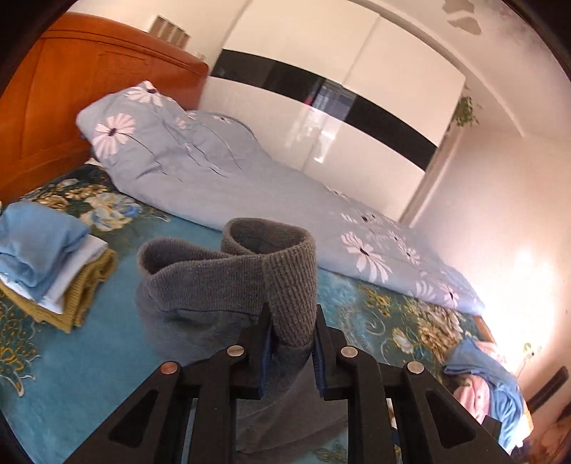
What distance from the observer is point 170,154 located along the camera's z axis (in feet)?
1.899

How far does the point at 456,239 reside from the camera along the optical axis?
2.251 m

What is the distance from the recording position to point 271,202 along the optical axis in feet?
2.225

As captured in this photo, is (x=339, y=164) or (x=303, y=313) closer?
(x=303, y=313)

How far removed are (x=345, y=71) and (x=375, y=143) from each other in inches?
25.86

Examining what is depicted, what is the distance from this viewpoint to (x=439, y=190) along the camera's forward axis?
277.3cm

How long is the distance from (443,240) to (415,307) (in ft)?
8.422

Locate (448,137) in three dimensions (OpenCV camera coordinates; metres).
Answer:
(2.621, -1.878, 2.541)

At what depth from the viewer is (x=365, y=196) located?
5.825ft

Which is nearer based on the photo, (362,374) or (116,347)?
(362,374)

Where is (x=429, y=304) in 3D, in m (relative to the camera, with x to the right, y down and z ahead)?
(0.510, 0.190, 0.663)

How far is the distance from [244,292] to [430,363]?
53.3 cm

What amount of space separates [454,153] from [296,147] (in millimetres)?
2856

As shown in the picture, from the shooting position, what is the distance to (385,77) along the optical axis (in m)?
1.231

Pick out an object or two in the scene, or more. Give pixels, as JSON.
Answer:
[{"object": "orange headboard", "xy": [54, 118]}]

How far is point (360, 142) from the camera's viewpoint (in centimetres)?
155.4

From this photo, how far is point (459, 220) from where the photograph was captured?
226.6 centimetres

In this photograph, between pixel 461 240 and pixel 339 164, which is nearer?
pixel 339 164
